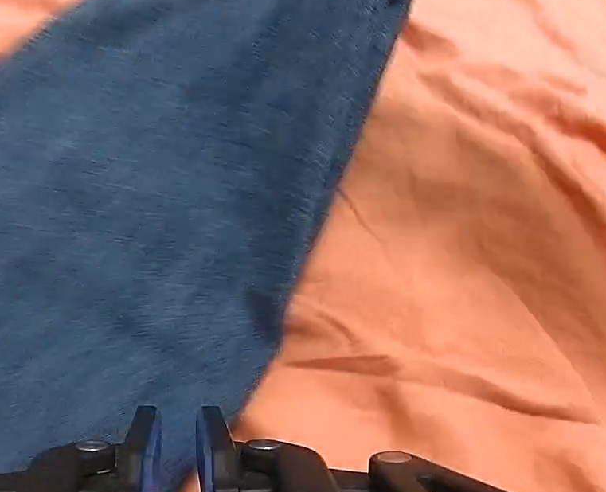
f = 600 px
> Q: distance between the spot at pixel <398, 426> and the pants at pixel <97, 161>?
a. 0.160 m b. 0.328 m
a
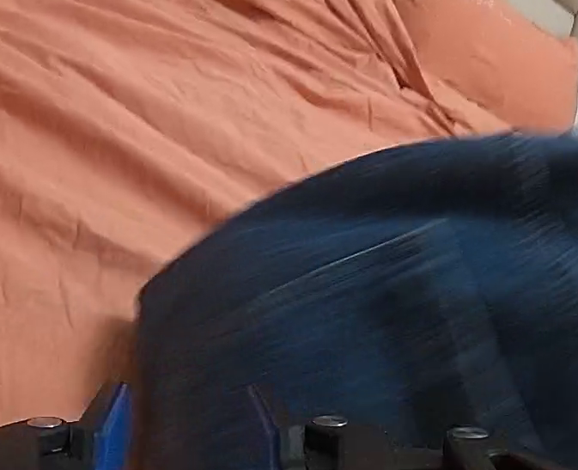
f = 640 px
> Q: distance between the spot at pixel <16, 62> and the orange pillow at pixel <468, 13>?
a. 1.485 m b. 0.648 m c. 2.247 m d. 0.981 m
d
